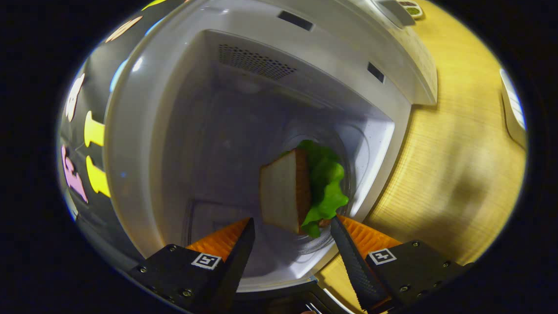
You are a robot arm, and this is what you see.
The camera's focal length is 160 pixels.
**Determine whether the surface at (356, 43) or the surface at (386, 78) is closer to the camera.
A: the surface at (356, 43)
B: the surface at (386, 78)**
A

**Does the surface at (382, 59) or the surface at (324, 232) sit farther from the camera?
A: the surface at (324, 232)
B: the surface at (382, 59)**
A

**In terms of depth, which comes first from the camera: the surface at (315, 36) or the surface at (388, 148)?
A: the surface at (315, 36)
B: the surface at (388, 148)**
A

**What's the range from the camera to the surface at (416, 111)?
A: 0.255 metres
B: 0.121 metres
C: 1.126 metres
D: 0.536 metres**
B

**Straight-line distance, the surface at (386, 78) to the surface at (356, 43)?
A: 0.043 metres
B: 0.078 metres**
A

